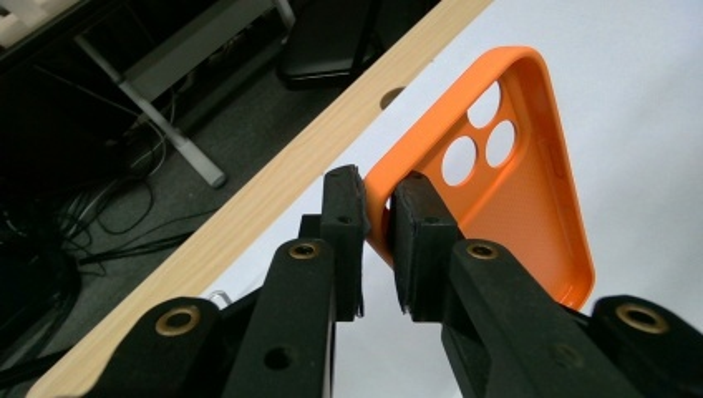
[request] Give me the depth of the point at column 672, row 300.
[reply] About 9.6 inches from the camera.
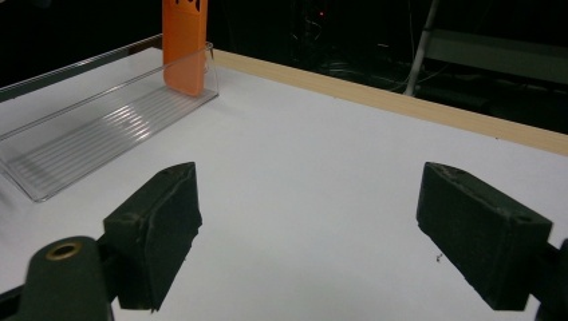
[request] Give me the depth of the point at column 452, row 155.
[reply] About 12.2 inches from the camera.
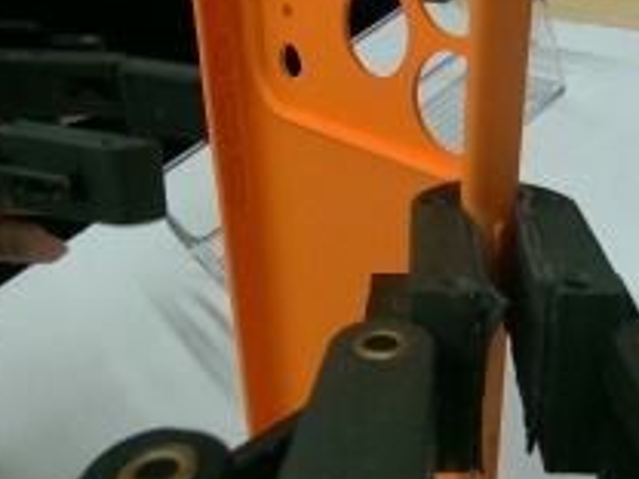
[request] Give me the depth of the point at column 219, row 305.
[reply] About 16.3 inches from the camera.
